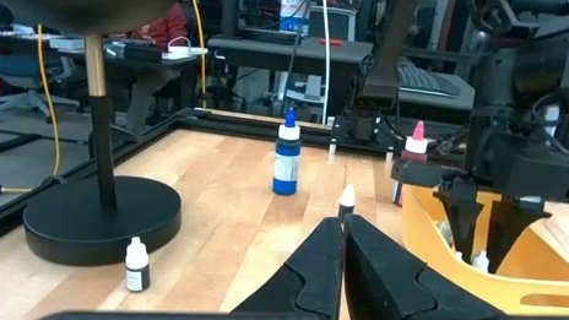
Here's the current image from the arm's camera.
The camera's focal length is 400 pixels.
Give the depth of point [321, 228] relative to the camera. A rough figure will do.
9 cm
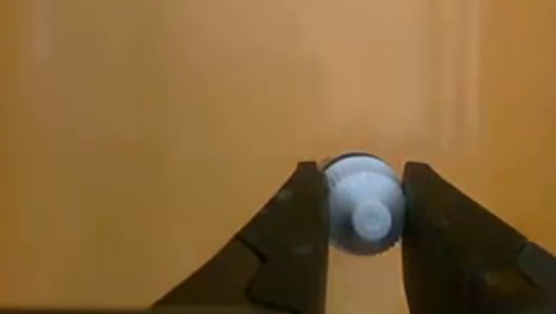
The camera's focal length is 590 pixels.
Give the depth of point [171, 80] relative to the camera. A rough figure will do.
14 cm
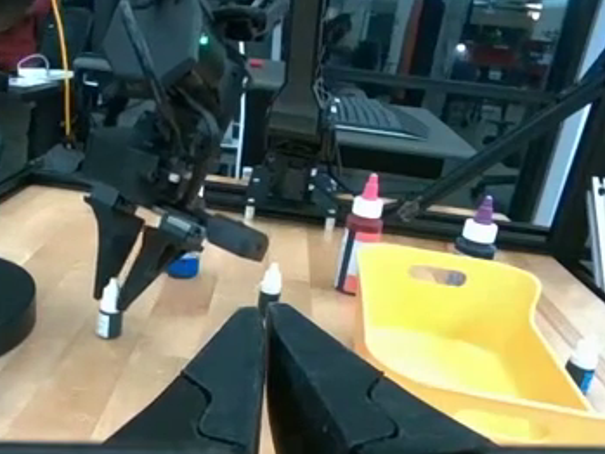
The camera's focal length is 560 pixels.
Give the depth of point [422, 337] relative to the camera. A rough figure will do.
49 cm
